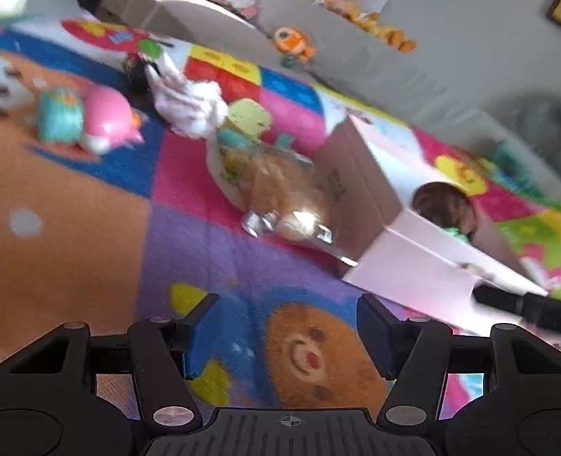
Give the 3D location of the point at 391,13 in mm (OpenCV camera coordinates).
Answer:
(507, -976, 1568)

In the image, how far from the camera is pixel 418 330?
0.096 meters

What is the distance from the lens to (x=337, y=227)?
298 mm

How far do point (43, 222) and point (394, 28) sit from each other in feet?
5.538

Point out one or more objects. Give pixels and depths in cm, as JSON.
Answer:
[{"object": "colourful cartoon-printed foam play mat", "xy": [23, 195], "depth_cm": 16.0}, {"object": "pink-and-teal rounded plush toy", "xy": [87, 118], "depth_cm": 20.0}]

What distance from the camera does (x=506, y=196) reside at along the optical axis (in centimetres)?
60.8

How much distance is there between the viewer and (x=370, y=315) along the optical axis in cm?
11.7

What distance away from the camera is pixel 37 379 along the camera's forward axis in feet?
0.212

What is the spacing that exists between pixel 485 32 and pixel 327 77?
694mm

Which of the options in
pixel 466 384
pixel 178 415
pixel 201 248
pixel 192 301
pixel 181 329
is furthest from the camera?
pixel 466 384

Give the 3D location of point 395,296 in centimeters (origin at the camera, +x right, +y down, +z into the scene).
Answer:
(8.2, 4.9, 27.1)

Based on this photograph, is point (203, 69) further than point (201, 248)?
Yes

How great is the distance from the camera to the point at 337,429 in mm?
60

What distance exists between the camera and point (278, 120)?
0.440 m

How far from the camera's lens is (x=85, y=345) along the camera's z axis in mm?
81

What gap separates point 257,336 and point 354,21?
1716 millimetres

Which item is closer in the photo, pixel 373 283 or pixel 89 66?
pixel 373 283

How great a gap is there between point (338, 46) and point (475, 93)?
0.595m
